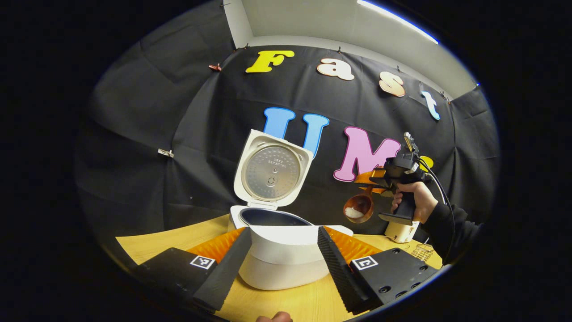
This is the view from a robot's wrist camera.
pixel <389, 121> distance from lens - 61 centimetres.
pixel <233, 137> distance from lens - 71 centimetres.
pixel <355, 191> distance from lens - 65 centimetres.
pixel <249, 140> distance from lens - 38 centimetres.
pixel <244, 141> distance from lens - 70 centimetres.
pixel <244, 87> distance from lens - 72 centimetres.
